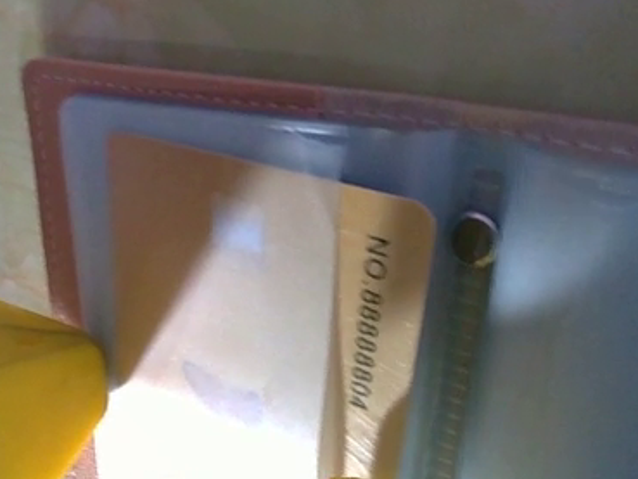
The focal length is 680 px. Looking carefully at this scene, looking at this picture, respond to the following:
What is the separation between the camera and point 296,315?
99mm

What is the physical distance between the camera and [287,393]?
0.105m

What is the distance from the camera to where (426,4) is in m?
0.082

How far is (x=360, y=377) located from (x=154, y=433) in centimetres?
4.9

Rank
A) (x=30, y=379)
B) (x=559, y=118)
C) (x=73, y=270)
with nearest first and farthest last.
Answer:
(x=559, y=118)
(x=30, y=379)
(x=73, y=270)

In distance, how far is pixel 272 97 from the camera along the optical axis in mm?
94

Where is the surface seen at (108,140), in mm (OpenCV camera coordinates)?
(-35, -16, 108)

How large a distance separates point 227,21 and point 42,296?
76 mm

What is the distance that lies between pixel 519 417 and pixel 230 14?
0.067 m

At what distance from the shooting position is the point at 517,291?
0.280 ft

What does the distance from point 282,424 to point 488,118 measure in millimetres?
57

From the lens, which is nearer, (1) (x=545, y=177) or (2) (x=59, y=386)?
(1) (x=545, y=177)

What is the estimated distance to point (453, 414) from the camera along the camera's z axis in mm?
94

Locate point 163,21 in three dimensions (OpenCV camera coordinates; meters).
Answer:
(-0.024, -0.033, 0.101)

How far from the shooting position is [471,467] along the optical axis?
0.316ft

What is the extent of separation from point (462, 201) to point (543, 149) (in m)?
0.011

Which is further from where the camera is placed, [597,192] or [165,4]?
[165,4]

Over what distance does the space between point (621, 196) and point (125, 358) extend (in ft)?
0.279

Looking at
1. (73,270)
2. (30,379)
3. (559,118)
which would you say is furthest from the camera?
(73,270)

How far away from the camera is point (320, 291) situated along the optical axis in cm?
9.5

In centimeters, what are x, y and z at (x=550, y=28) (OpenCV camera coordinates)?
(2.5, -2.3, 7.6)

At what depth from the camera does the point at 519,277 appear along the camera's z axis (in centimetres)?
8.5
